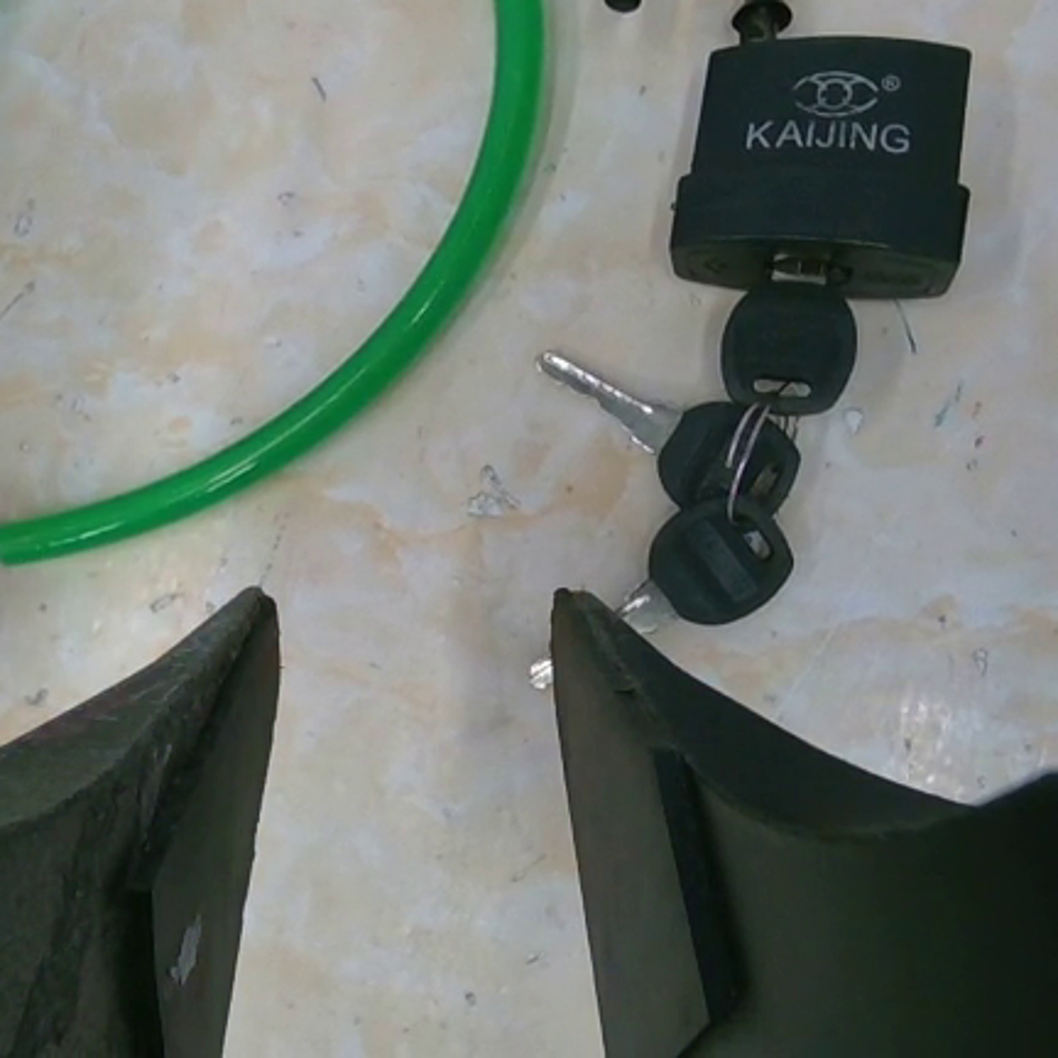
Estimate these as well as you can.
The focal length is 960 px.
Say the depth of the small key at (792,336). Answer in inches. Tell me briefly.
Answer: 7.7 inches from the camera.
will need to grip the small key at (792,336), how wide is it
Answer in inches. Tell me briefly.
Answer: About 1.0 inches.
